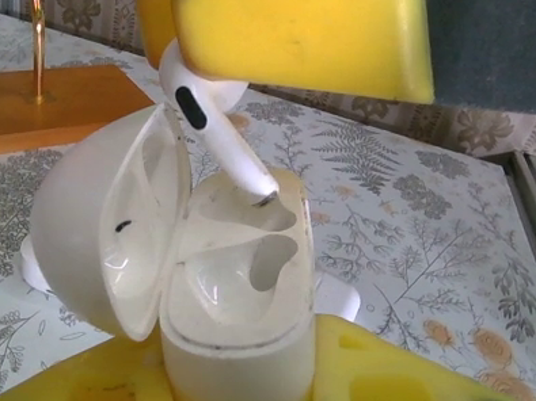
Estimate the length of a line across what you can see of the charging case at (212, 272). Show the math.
True span ~ 4.4 cm
Endpoints: (80, 142), (312, 370)
Span in the image = sqrt((312 - 80)**2 + (370 - 142)**2) = 325 px
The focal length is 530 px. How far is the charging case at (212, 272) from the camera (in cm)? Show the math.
Depth = focal length * true span / span in the image = 530 * 4.4 / 325 = 7.2 cm
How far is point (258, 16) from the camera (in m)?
0.079
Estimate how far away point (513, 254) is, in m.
0.468
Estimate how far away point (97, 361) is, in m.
0.072
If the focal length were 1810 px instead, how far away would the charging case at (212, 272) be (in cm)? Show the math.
Depth = focal length * true span / span in the image = 1810 * 4.4 / 325 = 24.5 cm
